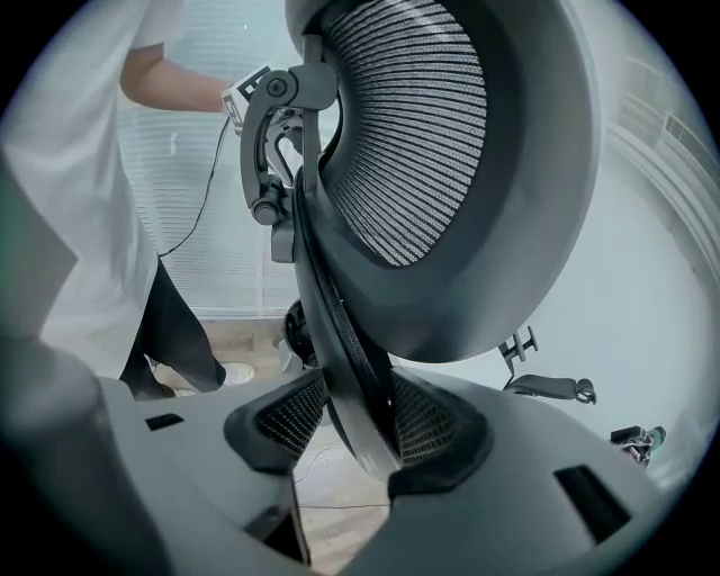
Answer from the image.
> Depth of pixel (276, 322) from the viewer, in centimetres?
115 cm.
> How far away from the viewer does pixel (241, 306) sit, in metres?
1.00 m or so.
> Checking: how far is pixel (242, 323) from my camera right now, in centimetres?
Its depth is about 105 cm.
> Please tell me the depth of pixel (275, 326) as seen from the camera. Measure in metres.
Its depth is about 1.13 m.
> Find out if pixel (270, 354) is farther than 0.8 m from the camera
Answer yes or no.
Yes.
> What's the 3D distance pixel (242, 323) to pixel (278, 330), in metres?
That's roughly 0.27 m.
